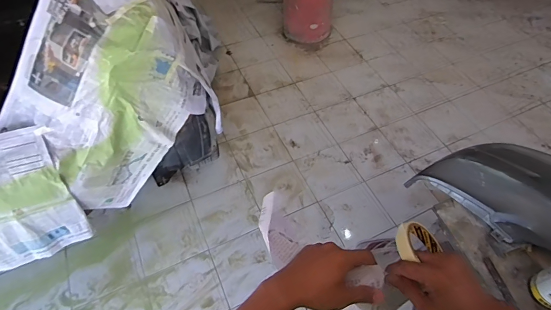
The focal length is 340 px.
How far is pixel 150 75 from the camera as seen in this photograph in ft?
3.605

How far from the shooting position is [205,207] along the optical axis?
1.826m

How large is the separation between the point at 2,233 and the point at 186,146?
0.690 m

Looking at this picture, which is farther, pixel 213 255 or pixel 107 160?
pixel 213 255

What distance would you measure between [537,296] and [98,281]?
1.729 m

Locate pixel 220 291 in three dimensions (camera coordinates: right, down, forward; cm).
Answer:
(-24.8, 63.2, 158.0)

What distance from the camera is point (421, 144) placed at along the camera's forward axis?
6.901 feet

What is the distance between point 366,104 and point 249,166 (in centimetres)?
96.0

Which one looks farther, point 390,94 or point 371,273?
point 390,94

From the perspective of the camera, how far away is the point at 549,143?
2.198 m

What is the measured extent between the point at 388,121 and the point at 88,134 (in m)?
1.750

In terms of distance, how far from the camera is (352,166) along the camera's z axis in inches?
78.66

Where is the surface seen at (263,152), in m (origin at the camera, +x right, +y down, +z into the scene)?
(-0.065, -0.013, 2.040)

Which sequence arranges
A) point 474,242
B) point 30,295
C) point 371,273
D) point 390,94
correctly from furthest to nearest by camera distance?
point 390,94
point 30,295
point 474,242
point 371,273

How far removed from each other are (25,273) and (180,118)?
43.68 inches

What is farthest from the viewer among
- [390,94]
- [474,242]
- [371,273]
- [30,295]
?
[390,94]

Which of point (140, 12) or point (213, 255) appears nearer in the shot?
point (140, 12)

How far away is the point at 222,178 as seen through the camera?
1.921 meters

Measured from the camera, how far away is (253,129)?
2156mm

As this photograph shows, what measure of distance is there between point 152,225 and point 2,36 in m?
1.133

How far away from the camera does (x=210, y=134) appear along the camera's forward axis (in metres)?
1.589

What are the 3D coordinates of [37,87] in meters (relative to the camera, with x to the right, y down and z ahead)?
(-0.694, -0.199, 1.047)

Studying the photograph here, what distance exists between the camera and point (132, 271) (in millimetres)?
1637
